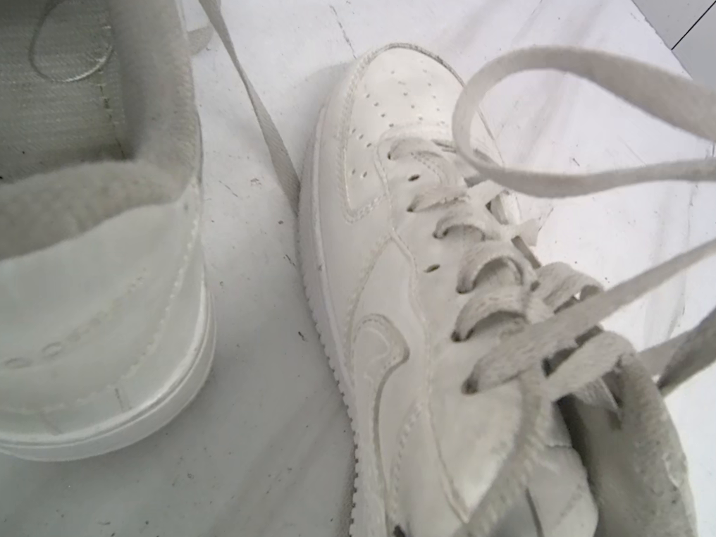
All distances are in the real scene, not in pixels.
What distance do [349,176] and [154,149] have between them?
7.4cm

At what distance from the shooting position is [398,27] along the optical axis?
28.0cm

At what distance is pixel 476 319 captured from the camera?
99mm

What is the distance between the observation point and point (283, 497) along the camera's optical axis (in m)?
0.17

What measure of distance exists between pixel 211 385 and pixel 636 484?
139 millimetres

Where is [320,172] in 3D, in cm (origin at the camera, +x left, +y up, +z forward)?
(1.3, 3.4, 18.6)

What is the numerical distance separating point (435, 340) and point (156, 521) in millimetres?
113

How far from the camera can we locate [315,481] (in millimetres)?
170

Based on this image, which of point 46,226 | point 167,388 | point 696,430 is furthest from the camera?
point 696,430

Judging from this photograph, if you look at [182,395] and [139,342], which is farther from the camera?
[182,395]

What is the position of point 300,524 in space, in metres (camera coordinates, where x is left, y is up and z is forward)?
(0.019, -0.083, 0.164)

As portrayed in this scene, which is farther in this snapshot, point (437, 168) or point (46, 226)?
point (437, 168)

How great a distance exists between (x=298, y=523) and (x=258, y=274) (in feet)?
0.29

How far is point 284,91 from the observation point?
238 mm

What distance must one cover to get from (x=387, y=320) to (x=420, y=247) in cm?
2.2

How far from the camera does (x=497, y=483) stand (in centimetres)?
7.2

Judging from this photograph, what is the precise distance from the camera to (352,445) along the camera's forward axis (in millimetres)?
178

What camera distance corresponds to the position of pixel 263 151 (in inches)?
8.68

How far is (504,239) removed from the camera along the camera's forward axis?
125 millimetres

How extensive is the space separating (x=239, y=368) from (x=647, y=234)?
0.804 ft

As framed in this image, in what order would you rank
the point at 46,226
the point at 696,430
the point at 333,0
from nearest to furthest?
the point at 46,226, the point at 696,430, the point at 333,0

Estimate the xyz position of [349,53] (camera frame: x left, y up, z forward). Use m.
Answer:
(0.002, 0.106, 0.260)

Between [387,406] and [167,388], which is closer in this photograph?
[387,406]
